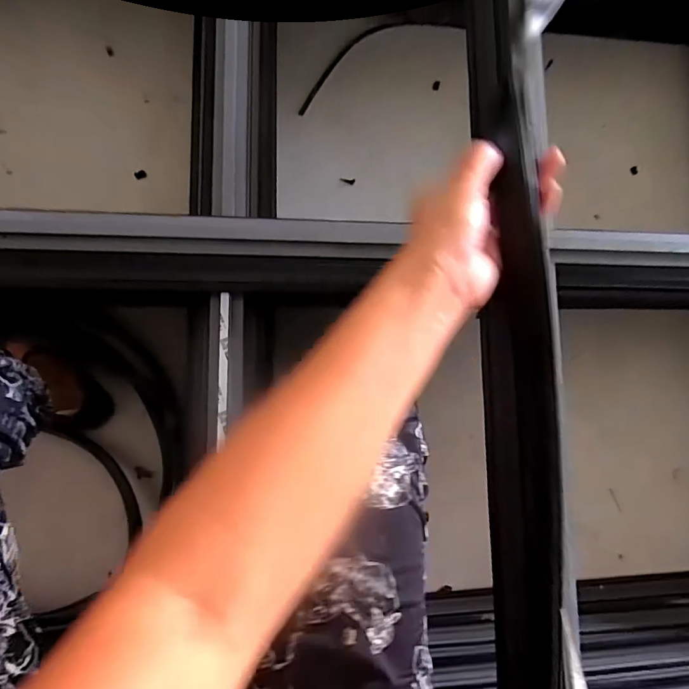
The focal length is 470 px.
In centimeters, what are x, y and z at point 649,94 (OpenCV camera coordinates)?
(62.6, -51.1, 95.6)

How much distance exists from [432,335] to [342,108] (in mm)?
758

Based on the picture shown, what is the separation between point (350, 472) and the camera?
0.266 meters

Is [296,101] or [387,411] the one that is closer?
[387,411]

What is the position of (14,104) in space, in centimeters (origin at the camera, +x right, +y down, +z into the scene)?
(-57.5, -41.7, 81.3)

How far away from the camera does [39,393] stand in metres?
0.524

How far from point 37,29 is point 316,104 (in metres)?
0.522

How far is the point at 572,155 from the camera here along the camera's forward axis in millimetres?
977

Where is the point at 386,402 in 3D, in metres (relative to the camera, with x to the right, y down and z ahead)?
(0.025, 0.034, 0.276)

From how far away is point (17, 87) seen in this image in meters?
0.823

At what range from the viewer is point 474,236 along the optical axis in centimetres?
29.4

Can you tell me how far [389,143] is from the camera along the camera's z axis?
0.926 meters

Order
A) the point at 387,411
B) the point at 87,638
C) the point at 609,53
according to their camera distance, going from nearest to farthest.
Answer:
the point at 87,638 < the point at 387,411 < the point at 609,53

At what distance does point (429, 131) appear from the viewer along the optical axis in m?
0.931

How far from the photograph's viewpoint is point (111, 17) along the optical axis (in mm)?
860

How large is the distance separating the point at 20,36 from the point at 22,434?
78.7 cm

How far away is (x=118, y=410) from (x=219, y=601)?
0.631 metres

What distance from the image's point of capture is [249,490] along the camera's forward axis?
22.7cm

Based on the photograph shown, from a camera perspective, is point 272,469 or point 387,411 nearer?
point 272,469

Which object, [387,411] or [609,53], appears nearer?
[387,411]

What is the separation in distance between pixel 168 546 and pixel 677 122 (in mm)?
1228

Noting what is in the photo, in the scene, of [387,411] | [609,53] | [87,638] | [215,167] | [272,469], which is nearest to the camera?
[87,638]

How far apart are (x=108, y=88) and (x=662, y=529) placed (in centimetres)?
131.4
